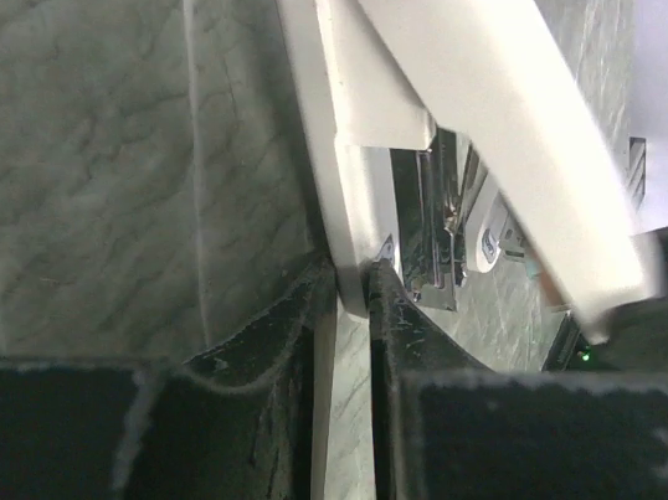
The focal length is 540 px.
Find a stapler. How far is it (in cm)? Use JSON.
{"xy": [433, 77], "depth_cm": 9.7}
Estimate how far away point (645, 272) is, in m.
0.113
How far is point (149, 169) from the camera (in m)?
0.104
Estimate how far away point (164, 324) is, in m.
0.112
